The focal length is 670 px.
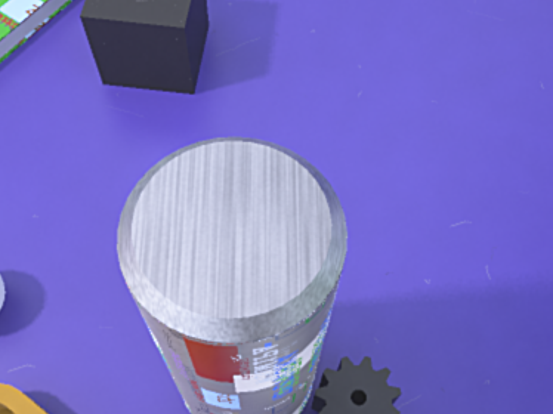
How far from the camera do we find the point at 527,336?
27.8 cm

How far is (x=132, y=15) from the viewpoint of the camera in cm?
29.9

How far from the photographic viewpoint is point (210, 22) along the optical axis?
35.9cm

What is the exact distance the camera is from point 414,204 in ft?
1.011

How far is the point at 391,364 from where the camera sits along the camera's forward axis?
0.891ft

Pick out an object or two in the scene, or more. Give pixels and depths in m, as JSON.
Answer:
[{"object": "gear", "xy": [361, 392], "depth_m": 0.245}, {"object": "can", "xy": [235, 277], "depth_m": 0.145}, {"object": "cube", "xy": [147, 18], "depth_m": 0.298}]

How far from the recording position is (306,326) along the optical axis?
15.1 centimetres

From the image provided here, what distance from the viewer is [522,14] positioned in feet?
1.204

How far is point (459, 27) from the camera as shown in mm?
361
